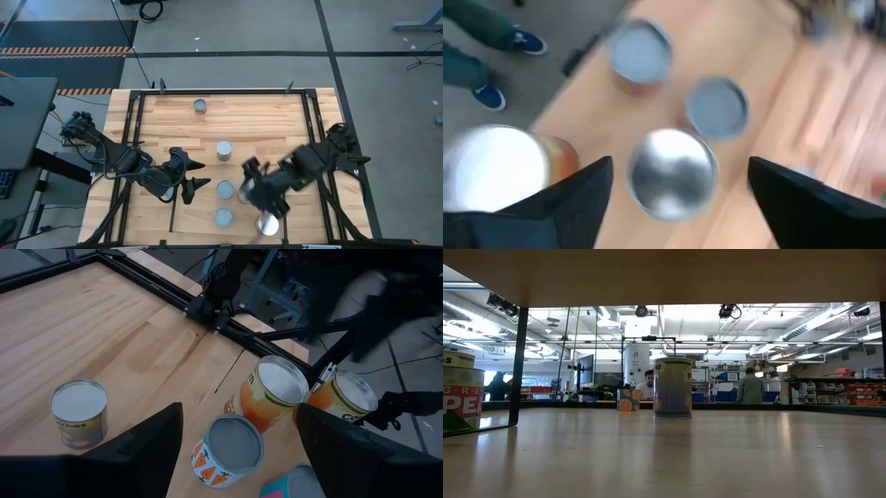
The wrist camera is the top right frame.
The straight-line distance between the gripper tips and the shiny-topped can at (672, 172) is 6.3 centimeters.
